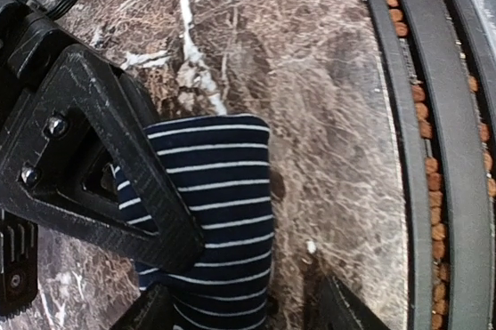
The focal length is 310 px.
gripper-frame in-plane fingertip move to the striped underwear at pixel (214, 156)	Left by 1.1 cm, up by 4.0 cm.
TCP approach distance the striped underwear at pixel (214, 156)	2.5 cm.
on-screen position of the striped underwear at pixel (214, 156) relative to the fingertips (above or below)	Above.
